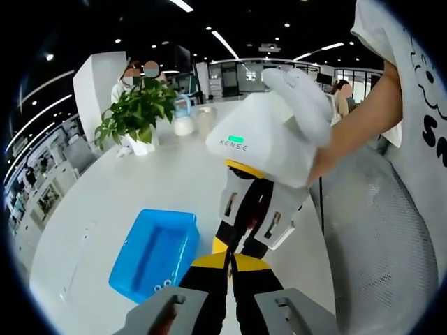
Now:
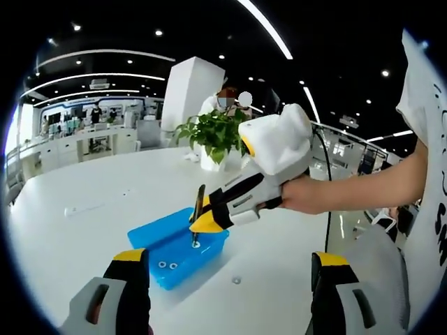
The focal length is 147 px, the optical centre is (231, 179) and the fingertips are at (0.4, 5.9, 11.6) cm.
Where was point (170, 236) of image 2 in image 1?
[144, 254]
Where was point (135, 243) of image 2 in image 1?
[121, 288]
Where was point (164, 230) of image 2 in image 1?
[135, 252]
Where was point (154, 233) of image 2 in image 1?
[129, 263]
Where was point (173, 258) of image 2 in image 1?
[163, 275]
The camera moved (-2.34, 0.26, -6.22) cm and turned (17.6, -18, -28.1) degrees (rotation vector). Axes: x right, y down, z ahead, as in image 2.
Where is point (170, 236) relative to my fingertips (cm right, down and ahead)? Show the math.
Same point in image 1: (144, 254)
Lens distortion: too large to triangulate
Depth ≈ 29.4 cm
Right of the camera ≈ -13.6 cm
Down from the camera ≈ 12.7 cm
From the fingertips = (right, down, depth) − fingertips = (-13.6, 12.7, 29.4) − (0.4, 5.9, 11.6) = (-14.0, 6.8, 17.8) cm
Would closing now pinch that exact spot? no
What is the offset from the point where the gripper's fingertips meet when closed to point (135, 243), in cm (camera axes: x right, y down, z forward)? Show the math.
Same point in image 1: (121, 288)
Lens distortion: too large to triangulate
Depth ≈ 21.3 cm
Right of the camera ≈ -18.0 cm
Down from the camera ≈ 12.0 cm
From the fingertips = (right, down, depth) − fingertips = (-18.0, 12.0, 21.3) − (0.4, 5.9, 11.6) = (-18.4, 6.1, 9.7) cm
Would closing now pinch that exact spot? no
